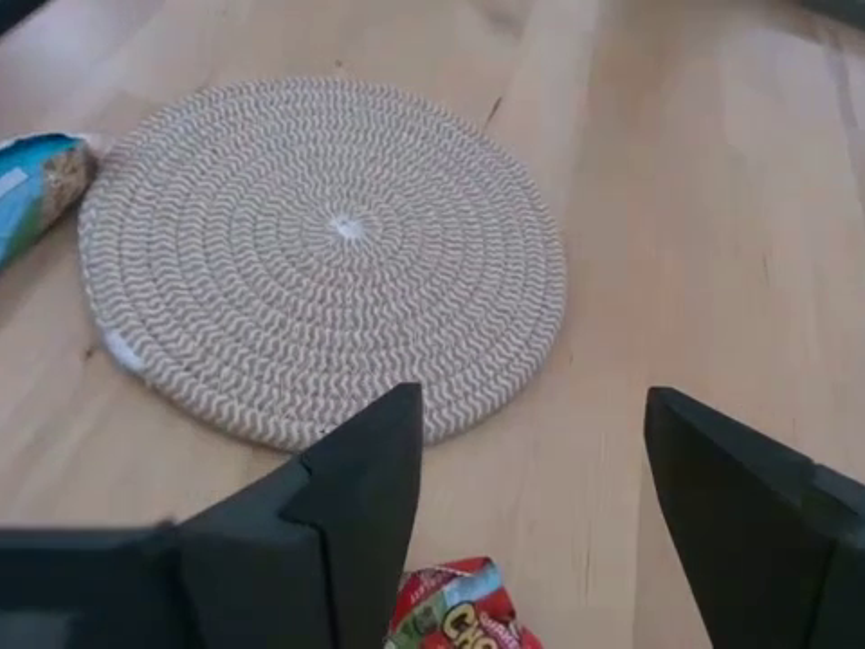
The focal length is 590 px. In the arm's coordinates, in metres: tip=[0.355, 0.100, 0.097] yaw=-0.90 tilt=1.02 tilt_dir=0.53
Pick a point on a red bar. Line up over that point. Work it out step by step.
Red bar: pixel (455, 610)
Going straight down, the gripper lands at: (451, 554)
Error right in the picture ≈ 0.002 m
Error up in the picture ≈ -0.015 m
Picture right, in the arm's axes = (cos(yaw), sin(yaw)) = (cos(-0.90), sin(-0.90)) = (0.622, -0.783)
Picture up, in the arm's axes = (-sin(yaw), cos(yaw)) = (0.783, 0.622)
Move = error right * picture right + error up * picture up = 0.002 * (0.622, -0.783) + (-0.015) * (0.783, 0.622) = (-0.011, -0.011) m
New position = tip + move = (0.355, 0.100) + (-0.011, -0.011) = (0.344, 0.089) m
Distance to move = sqrt((-0.011)^2 + (-0.011)^2) = 0.016 m
Lined up to begin with (within 0.02 m)? 0.016 < 0.02, so yes
